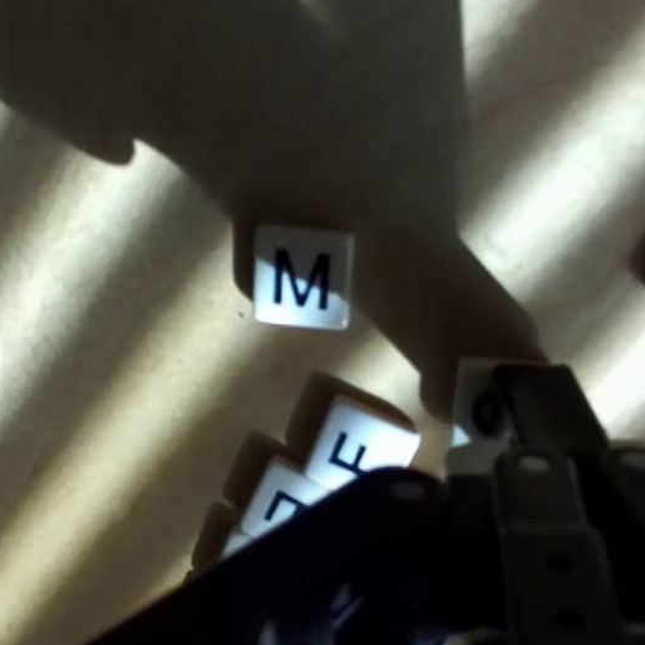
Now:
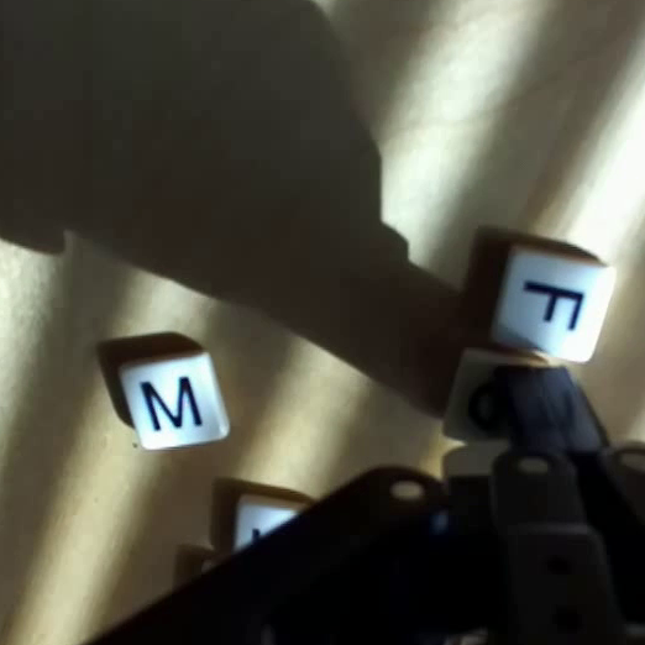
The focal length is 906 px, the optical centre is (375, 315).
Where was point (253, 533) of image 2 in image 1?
[340, 436]
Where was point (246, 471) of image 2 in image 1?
[349, 372]
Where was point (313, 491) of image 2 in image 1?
[411, 412]
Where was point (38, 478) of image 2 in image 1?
[126, 324]
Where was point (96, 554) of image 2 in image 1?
[160, 419]
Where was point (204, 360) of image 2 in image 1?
[350, 242]
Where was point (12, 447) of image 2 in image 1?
[109, 284]
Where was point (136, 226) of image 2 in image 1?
[324, 84]
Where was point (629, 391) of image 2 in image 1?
out of view
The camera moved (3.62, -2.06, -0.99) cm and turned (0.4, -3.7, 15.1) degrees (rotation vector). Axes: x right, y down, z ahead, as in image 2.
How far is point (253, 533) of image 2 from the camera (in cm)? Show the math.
Match in image 1: (340, 436)
Lens distortion: small
Without the rotation = (340, 436) rotated by (-0.4, 3.7, -15.1) degrees = (431, 440)
Shift in x = 431 - 253 = 178 px
Pixels from centre = 431 - 375 = 56 px
Depth = (focal length × move right - pixels from centre × move ahead) / shift = (906 × 3.62 - 56 × (-0.99)) / 178 = (3279.72 - (-55.44)) / 178 = 3335.16 / 178 = 18.7 cm
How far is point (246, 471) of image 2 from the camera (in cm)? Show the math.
Match in image 1: (349, 372)
Lens distortion: small
Without the rotation = (349, 372) rotated by (-0.4, 3.7, -15.1) degrees = (423, 375)
Shift in x = 423 - 246 = 177 px
Pixels from centre = 423 - 375 = 48 px
Depth = (focal length × move right - pixels from centre × move ahead) / shift = (906 × 3.62 - 48 × (-0.99)) / 177 = (3279.72 - (-47.52)) / 177 = 3327.24 / 177 = 18.8 cm
